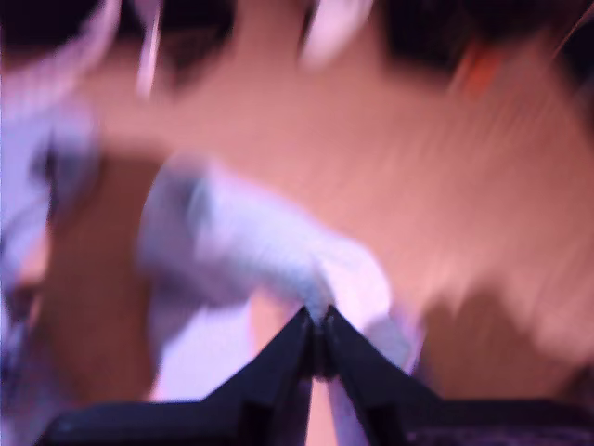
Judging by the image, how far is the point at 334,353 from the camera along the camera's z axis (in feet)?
0.34

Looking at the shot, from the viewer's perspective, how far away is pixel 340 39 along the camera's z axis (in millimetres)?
401

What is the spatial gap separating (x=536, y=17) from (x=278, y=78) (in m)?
0.36

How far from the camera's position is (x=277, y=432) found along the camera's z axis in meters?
0.08

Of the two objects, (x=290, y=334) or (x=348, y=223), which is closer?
(x=290, y=334)

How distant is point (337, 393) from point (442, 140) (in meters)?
0.37

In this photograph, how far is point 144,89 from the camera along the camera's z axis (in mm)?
318

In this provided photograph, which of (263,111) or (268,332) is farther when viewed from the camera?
(263,111)

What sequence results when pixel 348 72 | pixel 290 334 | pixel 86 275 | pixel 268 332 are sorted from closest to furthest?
1. pixel 290 334
2. pixel 86 275
3. pixel 268 332
4. pixel 348 72

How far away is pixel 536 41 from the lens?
1.750 ft

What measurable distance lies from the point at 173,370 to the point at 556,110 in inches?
20.42

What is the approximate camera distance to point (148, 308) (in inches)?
11.13

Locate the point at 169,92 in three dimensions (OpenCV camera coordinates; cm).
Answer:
(-10.3, -10.5, 32.5)

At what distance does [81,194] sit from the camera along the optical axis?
0.28 m

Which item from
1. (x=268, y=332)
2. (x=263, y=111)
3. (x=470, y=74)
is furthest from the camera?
(x=470, y=74)

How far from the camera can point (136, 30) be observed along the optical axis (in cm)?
32.3

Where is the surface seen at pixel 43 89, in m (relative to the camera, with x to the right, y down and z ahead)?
(-0.176, -0.093, 0.284)

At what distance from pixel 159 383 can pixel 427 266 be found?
0.24m

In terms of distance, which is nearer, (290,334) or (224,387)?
(224,387)

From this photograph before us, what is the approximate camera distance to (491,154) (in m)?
0.45

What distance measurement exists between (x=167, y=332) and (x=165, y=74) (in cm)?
19.4

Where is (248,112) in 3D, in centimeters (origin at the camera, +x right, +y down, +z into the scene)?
(-4.6, -9.5, 34.8)

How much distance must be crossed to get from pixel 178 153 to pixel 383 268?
0.635 ft
